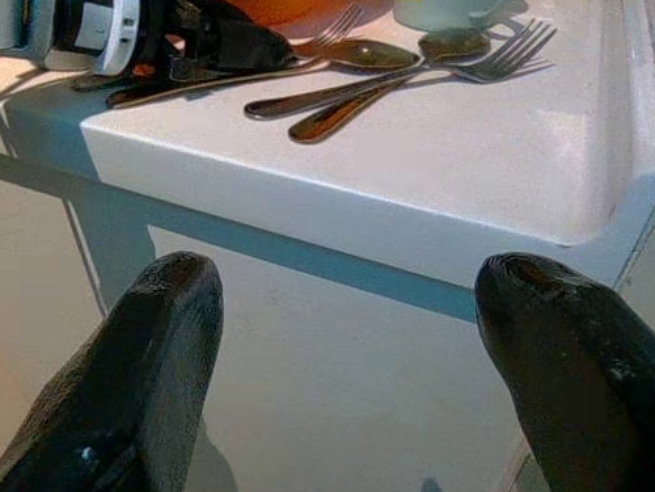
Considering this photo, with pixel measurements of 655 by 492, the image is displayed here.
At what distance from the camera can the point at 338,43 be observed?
0.338 m

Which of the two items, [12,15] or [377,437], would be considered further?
[377,437]

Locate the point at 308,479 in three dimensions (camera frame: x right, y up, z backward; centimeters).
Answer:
(-1.6, -18.9, -43.5)

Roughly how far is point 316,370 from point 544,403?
25.5 cm

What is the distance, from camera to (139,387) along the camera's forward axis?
6.2 cm

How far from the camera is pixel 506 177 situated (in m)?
0.224

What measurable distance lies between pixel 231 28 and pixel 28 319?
356 millimetres

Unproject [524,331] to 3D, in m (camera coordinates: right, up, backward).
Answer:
(0.032, -0.014, -0.088)

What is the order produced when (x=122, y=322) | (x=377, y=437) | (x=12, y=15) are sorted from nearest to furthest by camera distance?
(x=122, y=322), (x=12, y=15), (x=377, y=437)

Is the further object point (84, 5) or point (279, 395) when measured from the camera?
point (279, 395)

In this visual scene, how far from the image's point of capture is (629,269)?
0.626 ft

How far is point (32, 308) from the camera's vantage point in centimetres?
46.4

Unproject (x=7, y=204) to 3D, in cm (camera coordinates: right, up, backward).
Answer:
(-22.7, 3.0, -36.6)

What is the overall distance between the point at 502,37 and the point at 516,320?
31.9 cm

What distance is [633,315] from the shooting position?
7.5 cm

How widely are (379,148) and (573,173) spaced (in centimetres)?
8.3

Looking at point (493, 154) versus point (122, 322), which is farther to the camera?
point (493, 154)

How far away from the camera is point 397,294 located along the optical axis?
0.258 m

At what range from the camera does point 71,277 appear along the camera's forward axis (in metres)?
0.394

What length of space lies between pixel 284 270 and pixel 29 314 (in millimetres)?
317

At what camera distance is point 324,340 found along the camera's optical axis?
305mm

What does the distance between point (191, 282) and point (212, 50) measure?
0.750 feet

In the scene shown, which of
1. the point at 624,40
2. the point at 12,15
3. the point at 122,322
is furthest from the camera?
the point at 624,40
